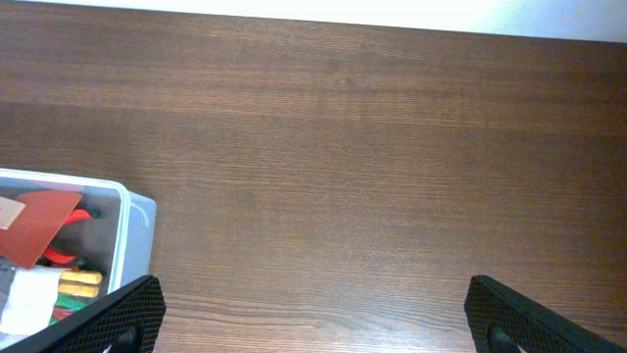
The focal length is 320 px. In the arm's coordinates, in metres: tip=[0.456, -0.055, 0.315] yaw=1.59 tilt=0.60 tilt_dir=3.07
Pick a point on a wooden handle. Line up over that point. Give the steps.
Wooden handle: pixel (79, 289)
Where the gripper would land: (295, 244)
Gap right in the picture: about -0.248 m
Gap up in the picture: about -0.052 m
Picture right, in the arm's axes = (cos(yaw), sin(yaw)) = (cos(1.59), sin(1.59)) = (-0.019, 1.000)
Picture up, in the arm's axes = (-sin(yaw), cos(yaw)) = (-1.000, -0.019)
Move = gap right * picture right + gap up * picture up = -0.248 * (-0.019, 1.000) + (-0.052) * (-1.000, -0.019) = (0.057, -0.247) m
Target = tip + move = (0.456, -0.055) + (0.057, -0.247) = (0.513, -0.302) m
Length of the move = sqrt(0.057^2 + (-0.247)^2) = 0.253 m
Already lined up (within 0.02 m)? 0.253 >= 0.02, so no
